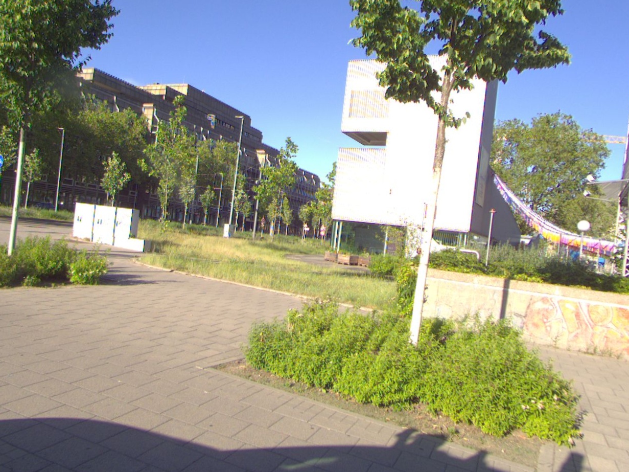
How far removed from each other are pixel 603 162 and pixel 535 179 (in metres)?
14.3

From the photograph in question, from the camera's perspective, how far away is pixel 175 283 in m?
9.86

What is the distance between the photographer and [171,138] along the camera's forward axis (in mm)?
25644

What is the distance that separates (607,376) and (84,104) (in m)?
9.30

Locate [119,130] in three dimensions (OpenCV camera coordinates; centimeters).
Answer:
(-2875, -1496, 7269)

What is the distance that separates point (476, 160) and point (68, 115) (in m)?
27.3

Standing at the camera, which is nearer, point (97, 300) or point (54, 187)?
point (97, 300)

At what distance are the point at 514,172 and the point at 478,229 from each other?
46792mm

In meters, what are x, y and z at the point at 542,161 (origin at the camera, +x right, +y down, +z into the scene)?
(29.83, -9.42, 68.29)

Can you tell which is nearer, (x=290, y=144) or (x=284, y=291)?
(x=284, y=291)

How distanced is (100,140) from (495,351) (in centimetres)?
7624

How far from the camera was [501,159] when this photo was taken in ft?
266

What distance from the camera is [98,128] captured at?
2807 inches

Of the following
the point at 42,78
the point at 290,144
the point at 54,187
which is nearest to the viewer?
the point at 42,78

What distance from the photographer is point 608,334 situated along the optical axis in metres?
7.86

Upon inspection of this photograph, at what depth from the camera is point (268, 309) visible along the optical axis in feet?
26.8

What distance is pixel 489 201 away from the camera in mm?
37980

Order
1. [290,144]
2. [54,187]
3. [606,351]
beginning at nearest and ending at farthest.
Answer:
[606,351], [290,144], [54,187]

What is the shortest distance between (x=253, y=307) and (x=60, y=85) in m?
5.10

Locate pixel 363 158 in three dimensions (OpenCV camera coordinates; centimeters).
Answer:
(335, -514, 3519)

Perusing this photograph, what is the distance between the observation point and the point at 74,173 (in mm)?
74023

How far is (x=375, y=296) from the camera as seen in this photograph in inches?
395

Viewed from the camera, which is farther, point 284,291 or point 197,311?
point 284,291
